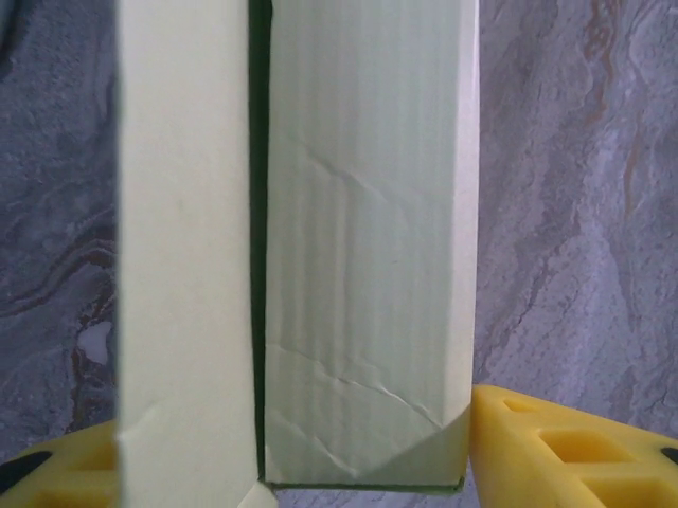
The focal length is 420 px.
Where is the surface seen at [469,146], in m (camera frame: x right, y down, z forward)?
(0.022, -0.019, 0.073)

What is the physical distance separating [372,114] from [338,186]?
1.4cm

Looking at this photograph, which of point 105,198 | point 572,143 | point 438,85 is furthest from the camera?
point 105,198

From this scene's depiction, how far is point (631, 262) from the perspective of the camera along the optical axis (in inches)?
6.52

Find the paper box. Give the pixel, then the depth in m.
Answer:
(360,265), 0.075 m

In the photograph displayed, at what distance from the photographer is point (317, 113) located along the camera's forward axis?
2.92 inches

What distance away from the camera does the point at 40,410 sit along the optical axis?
20.9 centimetres

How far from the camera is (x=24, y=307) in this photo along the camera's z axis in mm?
208

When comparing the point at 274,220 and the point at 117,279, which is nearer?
the point at 274,220

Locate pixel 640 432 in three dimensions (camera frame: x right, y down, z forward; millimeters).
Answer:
(49, 29, 67)

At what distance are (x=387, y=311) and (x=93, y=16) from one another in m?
0.21

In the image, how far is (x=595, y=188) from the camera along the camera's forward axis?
167mm

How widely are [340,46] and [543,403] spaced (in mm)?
76

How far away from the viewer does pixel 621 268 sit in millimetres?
166

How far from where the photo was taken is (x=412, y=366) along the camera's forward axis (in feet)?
0.25

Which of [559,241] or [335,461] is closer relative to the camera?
[335,461]

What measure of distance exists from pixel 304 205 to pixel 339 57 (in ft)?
0.09

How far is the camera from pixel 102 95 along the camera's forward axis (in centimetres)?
19.7
